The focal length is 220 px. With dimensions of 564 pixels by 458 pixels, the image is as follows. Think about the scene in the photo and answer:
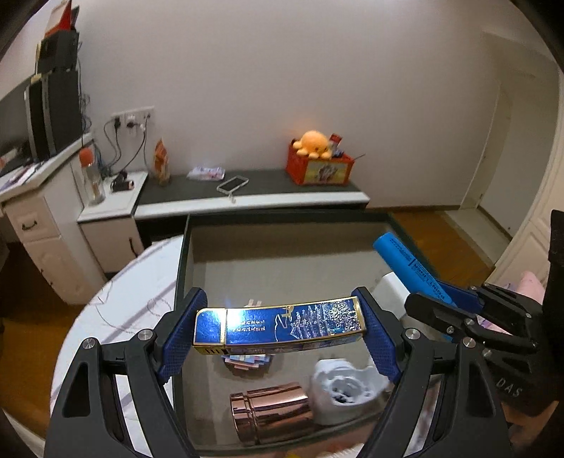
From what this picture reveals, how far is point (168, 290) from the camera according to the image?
0.21m

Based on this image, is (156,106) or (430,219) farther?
(430,219)

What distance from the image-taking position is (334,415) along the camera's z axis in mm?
103

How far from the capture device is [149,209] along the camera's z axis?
81.1cm

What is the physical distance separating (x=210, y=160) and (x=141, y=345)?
3.833 ft

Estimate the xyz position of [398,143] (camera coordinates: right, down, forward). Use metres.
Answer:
(0.890, -0.653, 1.399)

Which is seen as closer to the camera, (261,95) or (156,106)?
(156,106)

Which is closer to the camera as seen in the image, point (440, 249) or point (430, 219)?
point (440, 249)

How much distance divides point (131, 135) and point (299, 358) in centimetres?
117.1

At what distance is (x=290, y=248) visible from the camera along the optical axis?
0.28 m

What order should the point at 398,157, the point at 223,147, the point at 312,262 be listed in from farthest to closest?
1. the point at 398,157
2. the point at 223,147
3. the point at 312,262

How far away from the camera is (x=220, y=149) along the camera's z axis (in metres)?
1.08

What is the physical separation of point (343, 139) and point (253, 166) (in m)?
0.59

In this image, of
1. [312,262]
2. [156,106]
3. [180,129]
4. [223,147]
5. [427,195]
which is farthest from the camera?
[427,195]

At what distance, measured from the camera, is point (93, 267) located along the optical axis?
0.74m

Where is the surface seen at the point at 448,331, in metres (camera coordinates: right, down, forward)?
(0.100, 0.060, 0.091)

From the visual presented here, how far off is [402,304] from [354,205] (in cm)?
99.8

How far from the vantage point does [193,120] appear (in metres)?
0.93

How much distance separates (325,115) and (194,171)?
2.624ft

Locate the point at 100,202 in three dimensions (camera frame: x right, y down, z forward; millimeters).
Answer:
(-822, -125, 734)

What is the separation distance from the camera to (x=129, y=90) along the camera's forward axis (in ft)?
2.29

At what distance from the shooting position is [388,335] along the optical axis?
7.0 centimetres

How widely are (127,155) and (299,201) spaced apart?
36.71 inches
